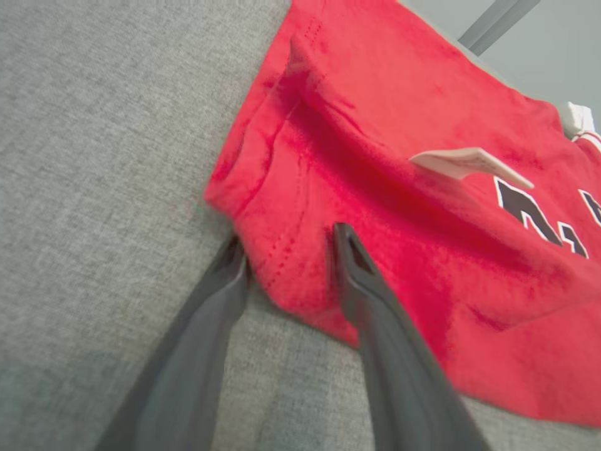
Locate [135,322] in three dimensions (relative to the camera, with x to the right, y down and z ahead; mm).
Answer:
(-43, 25, 77)

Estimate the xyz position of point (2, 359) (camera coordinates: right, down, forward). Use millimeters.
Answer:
(-67, 31, 63)

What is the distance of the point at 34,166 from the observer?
7.7 cm

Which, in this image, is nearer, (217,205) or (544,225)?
(217,205)

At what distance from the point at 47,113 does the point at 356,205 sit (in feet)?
0.35

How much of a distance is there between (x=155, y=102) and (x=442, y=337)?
0.428 ft

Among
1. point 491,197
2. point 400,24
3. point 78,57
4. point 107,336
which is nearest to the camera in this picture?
point 107,336

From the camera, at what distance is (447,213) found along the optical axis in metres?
0.12

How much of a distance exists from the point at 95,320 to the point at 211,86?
88 millimetres

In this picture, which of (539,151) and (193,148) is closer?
(193,148)

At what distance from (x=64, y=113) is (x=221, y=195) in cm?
5.3

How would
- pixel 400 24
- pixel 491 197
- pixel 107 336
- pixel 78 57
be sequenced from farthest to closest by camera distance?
pixel 400 24 → pixel 491 197 → pixel 78 57 → pixel 107 336

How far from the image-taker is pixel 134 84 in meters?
0.10

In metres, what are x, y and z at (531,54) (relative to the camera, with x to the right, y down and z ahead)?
(0.430, -0.319, 0.558)

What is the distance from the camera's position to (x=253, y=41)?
132mm

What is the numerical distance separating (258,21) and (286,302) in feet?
0.43

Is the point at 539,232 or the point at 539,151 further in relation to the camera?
the point at 539,151

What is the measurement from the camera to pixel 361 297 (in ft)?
0.26

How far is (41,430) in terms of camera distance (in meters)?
0.06

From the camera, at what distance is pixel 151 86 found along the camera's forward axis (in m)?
0.10

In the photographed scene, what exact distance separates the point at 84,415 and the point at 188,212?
0.185 ft

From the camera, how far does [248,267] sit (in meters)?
0.09

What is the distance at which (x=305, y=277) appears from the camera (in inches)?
3.82
